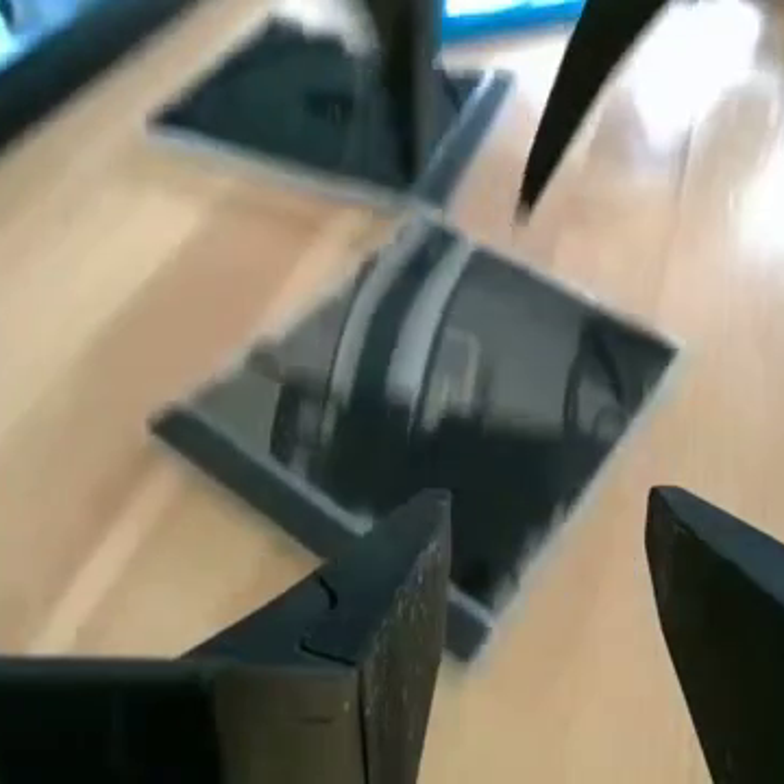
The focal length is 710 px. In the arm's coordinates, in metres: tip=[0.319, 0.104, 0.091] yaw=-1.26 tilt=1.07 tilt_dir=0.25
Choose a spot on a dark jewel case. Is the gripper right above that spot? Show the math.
Dark jewel case: at (414, 403)
Going straight down, the gripper lands at: (460, 721)
Offset right in the picture ≈ -0.018 m
Offset up in the picture ≈ 0.104 m
Picture right, in the arm's axes = (cos(yaw), sin(yaw)) = (cos(-1.26), sin(-1.26)) = (0.306, -0.952)
Picture up, in the arm's axes = (-sin(yaw), cos(yaw)) = (0.952, 0.306)
Move = offset right × picture right + offset up × picture up = -0.018 × (0.306, -0.952) + 0.104 × (0.952, 0.306) = (0.093, 0.049) m
Target = tip + move = (0.319, 0.104) + (0.093, 0.049) = (0.412, 0.153) m
Length of the move = √(0.093² + 0.049²) = 0.105 m
Lined up (within 0.02 m)? 0.105 ≥ 0.02, so no
